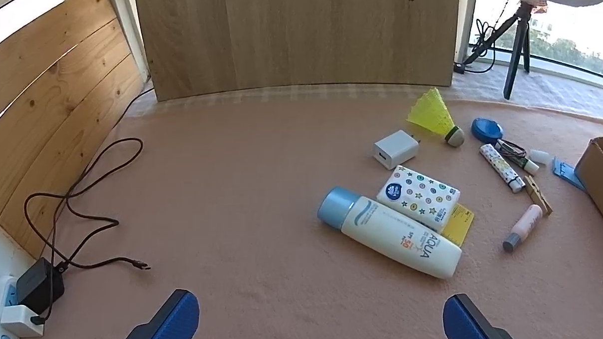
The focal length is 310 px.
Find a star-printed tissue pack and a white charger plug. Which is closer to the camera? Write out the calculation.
Star-printed tissue pack: pixel (419, 197), depth: about 29.8 cm
White charger plug: pixel (395, 149), depth: about 35.4 cm
Comparison: 29.8 < 35.4
Closer to the camera: star-printed tissue pack
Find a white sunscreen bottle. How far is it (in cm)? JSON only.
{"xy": [391, 233], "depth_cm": 27.8}
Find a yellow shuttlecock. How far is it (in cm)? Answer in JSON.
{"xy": [436, 115], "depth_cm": 37.6}
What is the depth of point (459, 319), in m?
0.093
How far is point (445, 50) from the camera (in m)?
0.448
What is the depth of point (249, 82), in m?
0.502
